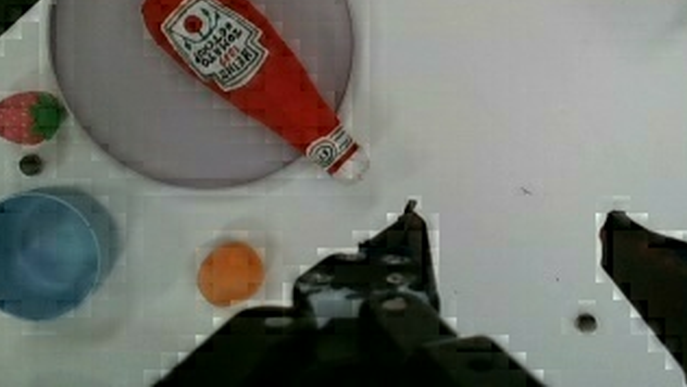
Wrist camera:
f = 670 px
Q: open gripper how much for the orange ball at [229, 275] in cm?
A: 5.1
Q: How far is the strawberry at [22, 118] from me, looking through this camera in cm?
A: 50.9
Q: How far away does the ketchup at [242, 66] sit from the point where this was shot in cm?
A: 48.7
Q: If I'm looking through this camera, how far away is the orange ball at [229, 275] in cm?
A: 52.2
Q: dist the ketchup at [242, 66] to the orange ball at [229, 275] in cm?
A: 16.4
